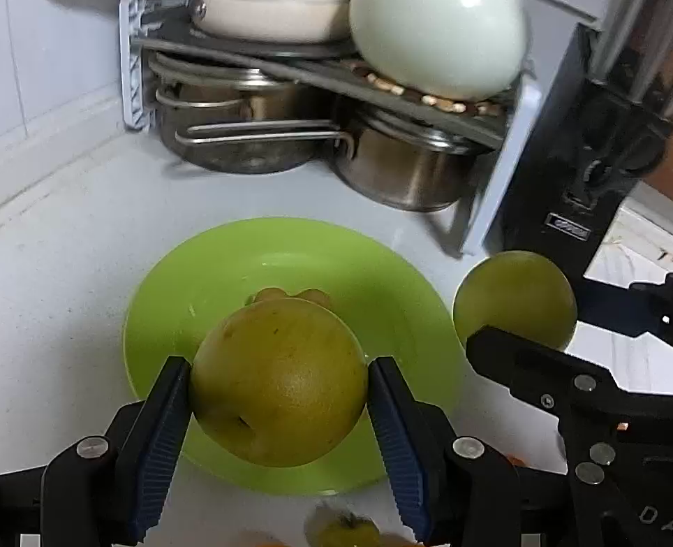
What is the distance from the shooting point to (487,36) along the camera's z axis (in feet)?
0.86

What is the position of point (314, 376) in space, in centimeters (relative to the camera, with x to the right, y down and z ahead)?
(-0.5, 2.5, 10.1)

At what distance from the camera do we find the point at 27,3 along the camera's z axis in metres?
0.25

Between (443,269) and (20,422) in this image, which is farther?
(443,269)

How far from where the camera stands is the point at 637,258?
466mm

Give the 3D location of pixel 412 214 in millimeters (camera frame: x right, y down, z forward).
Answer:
(77, -59, 425)

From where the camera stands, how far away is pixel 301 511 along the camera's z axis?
0.20 metres

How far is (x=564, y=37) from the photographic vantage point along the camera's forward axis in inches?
15.11

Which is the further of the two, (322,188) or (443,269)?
(322,188)

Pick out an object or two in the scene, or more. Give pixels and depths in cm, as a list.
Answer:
- knife block (599, 174): 29.7 cm
- green plate (208, 286): 29.3 cm
- pot rack (494, 188): 31.6 cm

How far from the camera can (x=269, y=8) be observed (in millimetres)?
318

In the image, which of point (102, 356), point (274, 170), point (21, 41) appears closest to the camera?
point (102, 356)

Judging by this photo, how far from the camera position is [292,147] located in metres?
0.41

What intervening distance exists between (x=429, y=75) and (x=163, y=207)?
0.25 meters

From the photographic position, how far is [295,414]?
0.10 metres

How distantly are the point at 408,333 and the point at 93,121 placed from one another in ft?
1.26

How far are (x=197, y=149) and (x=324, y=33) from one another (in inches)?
6.62

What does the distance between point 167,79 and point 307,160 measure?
17.2 centimetres
